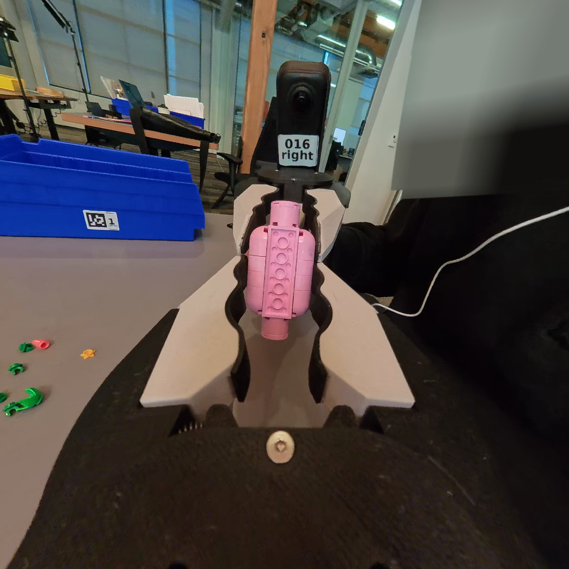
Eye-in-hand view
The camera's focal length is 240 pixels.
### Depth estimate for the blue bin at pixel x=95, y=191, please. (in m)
roughly 0.332 meters

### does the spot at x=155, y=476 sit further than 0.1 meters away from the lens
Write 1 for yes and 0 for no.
0

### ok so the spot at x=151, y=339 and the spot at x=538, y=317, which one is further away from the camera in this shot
the spot at x=538, y=317

